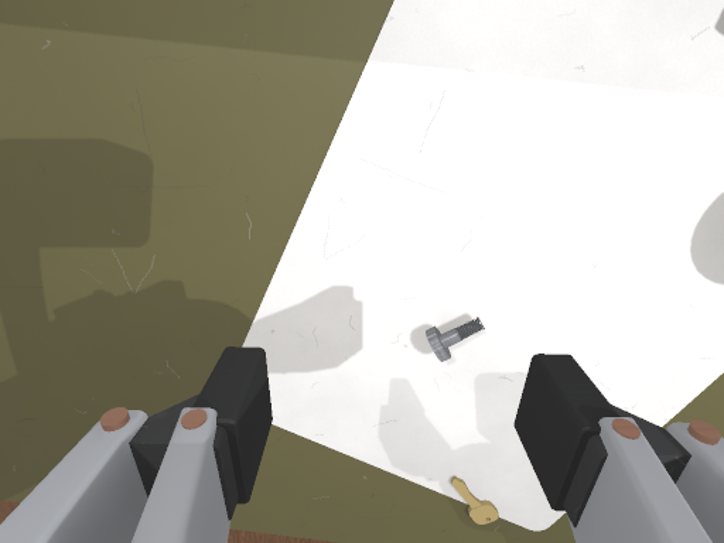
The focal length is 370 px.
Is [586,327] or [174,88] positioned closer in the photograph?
[174,88]

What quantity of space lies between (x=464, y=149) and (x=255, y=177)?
0.337ft

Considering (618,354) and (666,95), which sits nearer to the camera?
(666,95)

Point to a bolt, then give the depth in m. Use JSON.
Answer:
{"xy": [451, 337], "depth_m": 0.199}

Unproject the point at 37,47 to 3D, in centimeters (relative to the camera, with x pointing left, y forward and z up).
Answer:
(14.7, 16.8, 10.2)

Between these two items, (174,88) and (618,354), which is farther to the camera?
(618,354)

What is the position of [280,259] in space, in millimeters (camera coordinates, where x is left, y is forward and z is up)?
(44, 201, 7)

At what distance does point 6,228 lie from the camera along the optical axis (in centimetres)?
20.4

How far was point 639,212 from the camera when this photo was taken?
7.11 inches

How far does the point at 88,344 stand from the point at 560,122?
11.46 inches

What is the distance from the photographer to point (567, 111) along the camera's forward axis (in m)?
0.17

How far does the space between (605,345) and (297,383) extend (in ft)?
0.60

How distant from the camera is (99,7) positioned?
0.528ft

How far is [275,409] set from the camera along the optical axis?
243mm

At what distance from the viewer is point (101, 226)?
201mm

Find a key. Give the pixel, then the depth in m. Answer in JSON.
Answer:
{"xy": [477, 506], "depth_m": 0.263}

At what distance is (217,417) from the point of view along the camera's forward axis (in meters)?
0.07

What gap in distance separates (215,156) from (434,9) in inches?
4.65

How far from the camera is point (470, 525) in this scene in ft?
0.91
